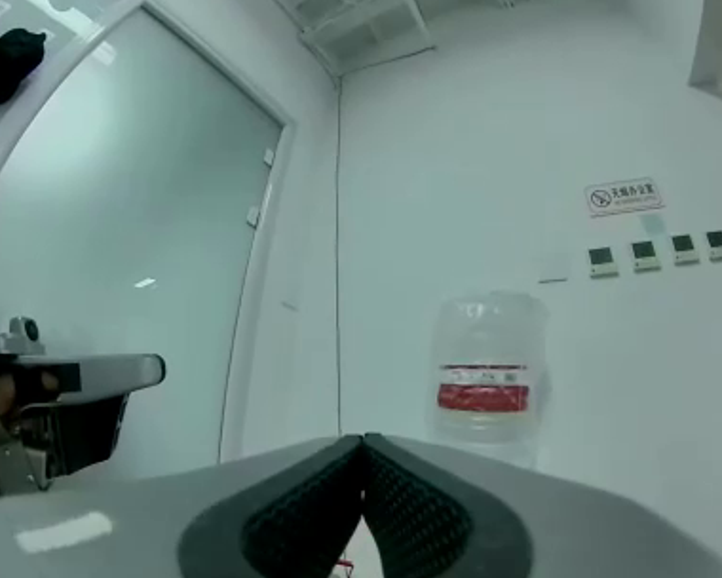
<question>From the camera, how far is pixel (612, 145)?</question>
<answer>0.786 m</answer>
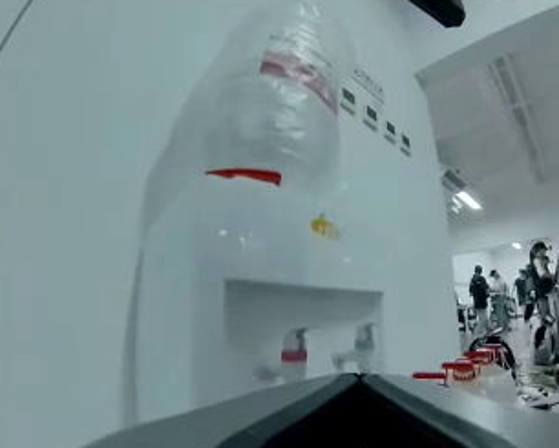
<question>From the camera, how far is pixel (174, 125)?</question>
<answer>0.573 m</answer>
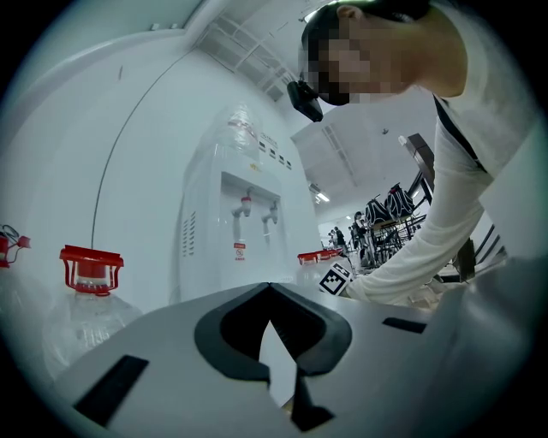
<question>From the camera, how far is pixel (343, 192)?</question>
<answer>5.854 m</answer>
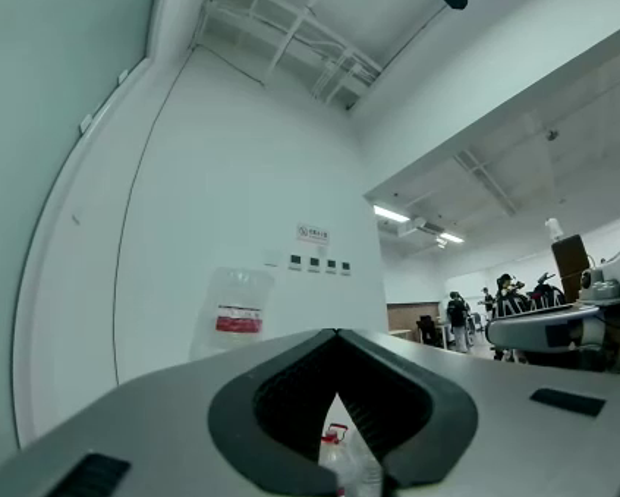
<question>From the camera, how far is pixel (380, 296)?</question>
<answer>1.739 m</answer>
